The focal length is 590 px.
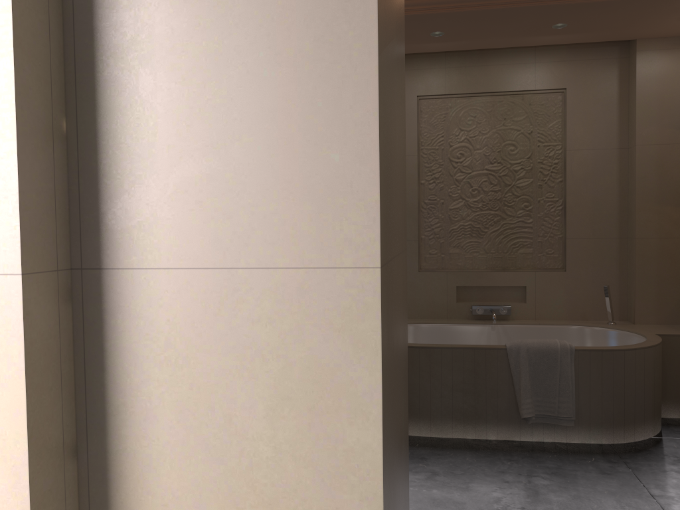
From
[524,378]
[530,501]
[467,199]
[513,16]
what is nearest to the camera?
[530,501]

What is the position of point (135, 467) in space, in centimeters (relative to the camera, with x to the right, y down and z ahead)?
(-32, 33, 91)

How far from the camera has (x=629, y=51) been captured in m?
4.17

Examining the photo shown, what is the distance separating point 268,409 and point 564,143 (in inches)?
156

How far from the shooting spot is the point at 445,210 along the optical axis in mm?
4447

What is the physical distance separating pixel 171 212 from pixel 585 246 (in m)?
3.96

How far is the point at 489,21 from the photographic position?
3.64 meters

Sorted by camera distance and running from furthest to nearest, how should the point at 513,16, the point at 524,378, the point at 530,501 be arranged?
1. the point at 513,16
2. the point at 524,378
3. the point at 530,501

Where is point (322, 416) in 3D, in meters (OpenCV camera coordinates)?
(-0.03, 0.24, 0.86)

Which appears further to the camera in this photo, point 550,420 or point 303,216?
point 550,420

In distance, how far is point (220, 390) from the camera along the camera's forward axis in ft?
2.89

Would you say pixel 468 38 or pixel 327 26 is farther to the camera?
pixel 468 38

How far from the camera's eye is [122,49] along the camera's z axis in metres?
0.88

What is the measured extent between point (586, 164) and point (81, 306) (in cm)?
405

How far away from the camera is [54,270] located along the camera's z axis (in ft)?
2.84

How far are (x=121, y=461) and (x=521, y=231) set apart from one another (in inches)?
153

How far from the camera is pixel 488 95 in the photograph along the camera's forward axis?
4.36 meters

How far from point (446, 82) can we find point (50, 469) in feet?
13.3

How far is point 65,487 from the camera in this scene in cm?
89

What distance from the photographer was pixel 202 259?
2.87 feet

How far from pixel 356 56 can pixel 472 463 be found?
269 centimetres

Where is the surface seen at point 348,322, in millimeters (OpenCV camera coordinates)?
(12, 97, 844)

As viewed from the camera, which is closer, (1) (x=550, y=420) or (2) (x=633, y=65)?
(1) (x=550, y=420)
